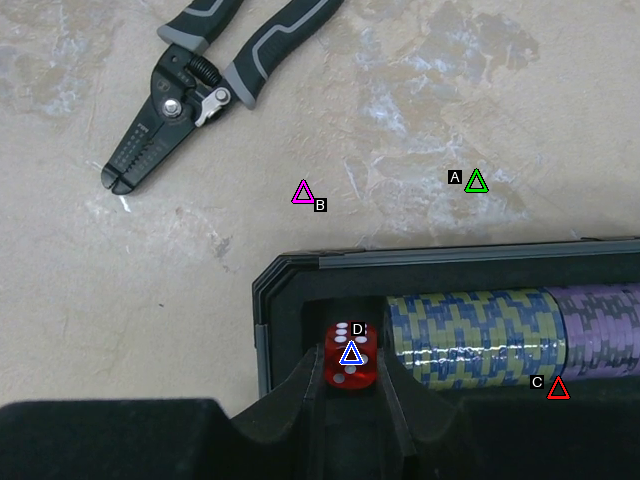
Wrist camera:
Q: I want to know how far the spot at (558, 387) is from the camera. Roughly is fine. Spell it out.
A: one hundred seventy-one millimetres
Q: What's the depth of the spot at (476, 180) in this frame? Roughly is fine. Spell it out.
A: two hundred twenty-four millimetres
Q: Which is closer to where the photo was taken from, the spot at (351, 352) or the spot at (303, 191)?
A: the spot at (351, 352)
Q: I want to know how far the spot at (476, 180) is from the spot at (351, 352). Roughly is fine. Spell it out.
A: one hundred thirty millimetres
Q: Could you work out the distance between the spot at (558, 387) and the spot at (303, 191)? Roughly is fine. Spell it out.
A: one hundred forty-eight millimetres
